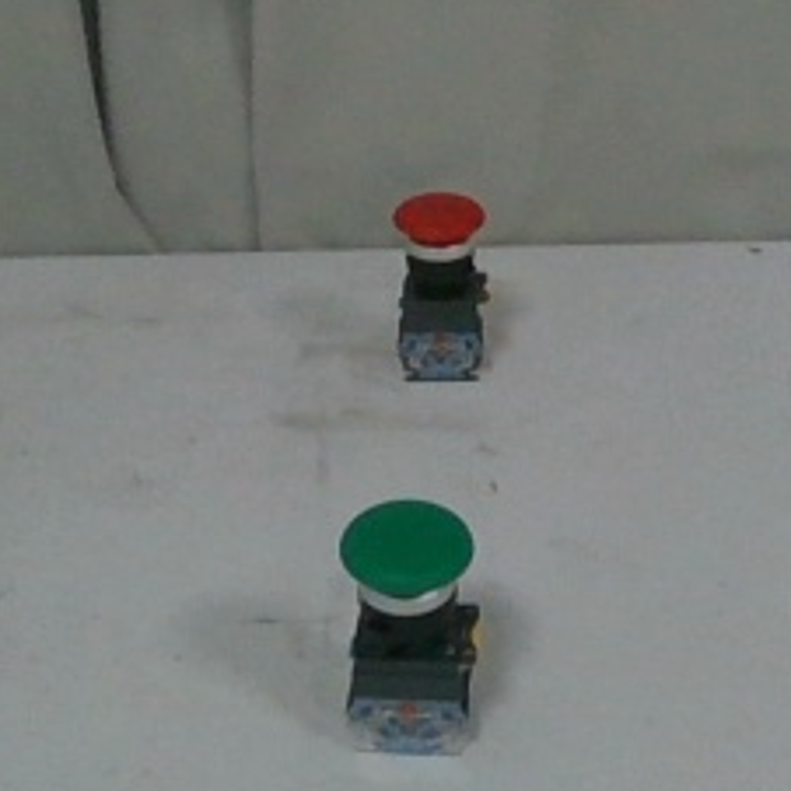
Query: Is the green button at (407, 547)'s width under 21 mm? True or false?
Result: False
